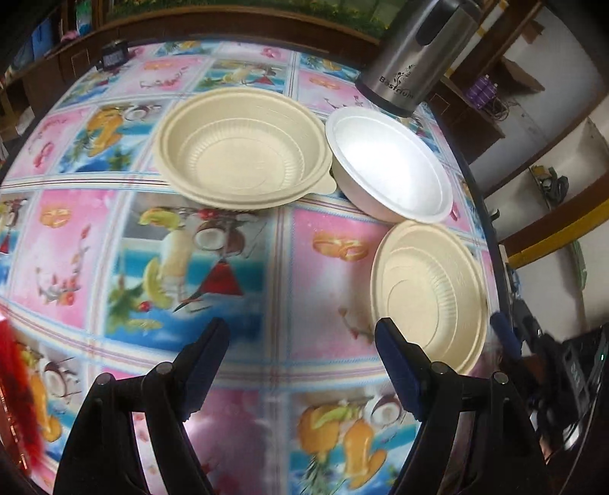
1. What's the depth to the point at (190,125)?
16.9 centimetres.
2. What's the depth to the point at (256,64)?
28.5 centimetres.
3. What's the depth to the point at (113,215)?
15.1 centimetres.
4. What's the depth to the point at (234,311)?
16.0 centimetres.
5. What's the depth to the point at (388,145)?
24.0 centimetres.
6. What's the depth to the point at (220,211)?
18.1 centimetres.
